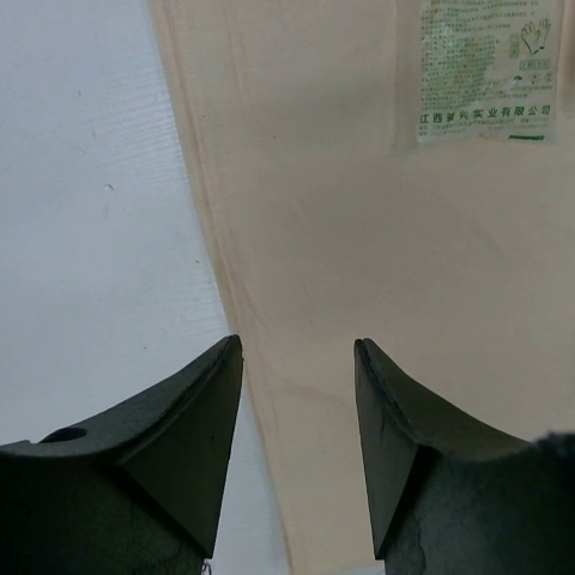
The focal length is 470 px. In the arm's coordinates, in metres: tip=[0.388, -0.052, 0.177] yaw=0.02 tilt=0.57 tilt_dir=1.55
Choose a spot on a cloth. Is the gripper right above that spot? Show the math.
Cloth: at (457, 254)
Where the gripper would land: (304, 242)
Gap right in the picture ≈ 0.098 m
Gap up in the picture ≈ -0.008 m
Picture right, in the arm's axes = (cos(yaw), sin(yaw)) = (cos(0.02), sin(0.02)) = (1.000, 0.020)
Picture up, in the arm's axes = (-sin(yaw), cos(yaw)) = (-0.020, 1.000)
Move = gap right × picture right + gap up × picture up = 0.098 × (1.000, 0.020) + (-0.008) × (-0.020, 1.000) = (0.098, -0.006) m
New position = tip + move = (0.388, -0.052) + (0.098, -0.006) = (0.486, -0.058) m
Distance to move = √(0.098² + (-0.006)²) = 0.098 m
Lined up (within 0.02 m)? 0.098 ≥ 0.02, so no
